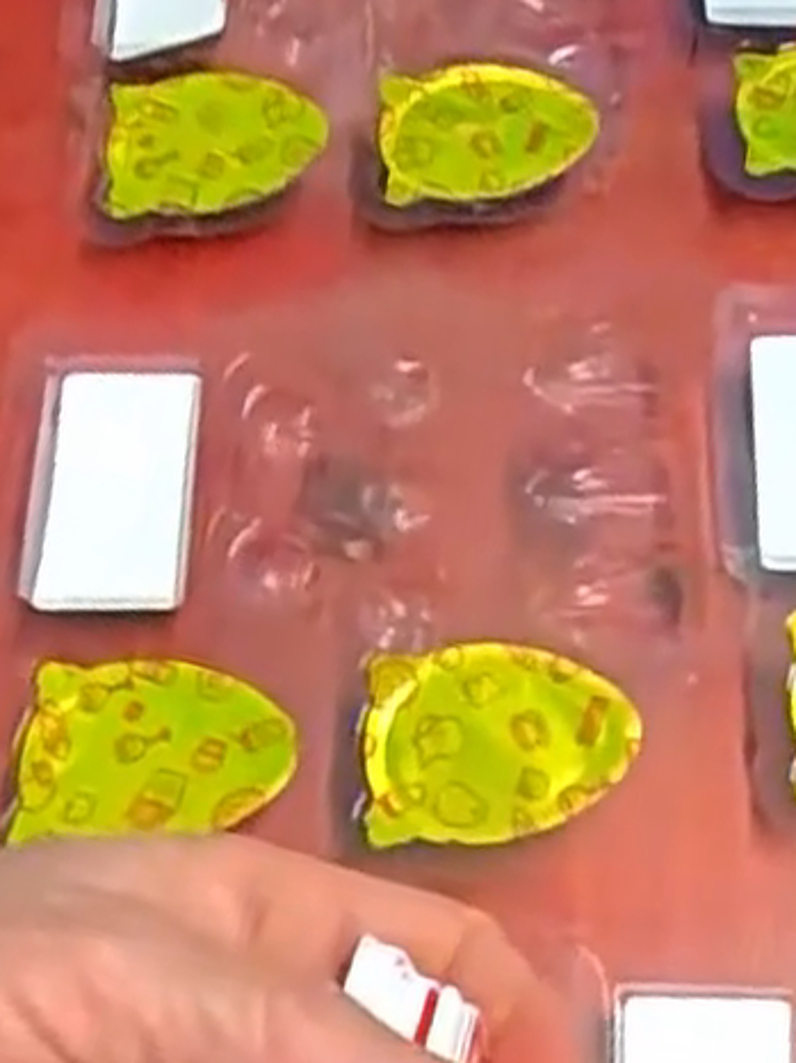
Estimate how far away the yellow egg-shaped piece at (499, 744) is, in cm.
29.4
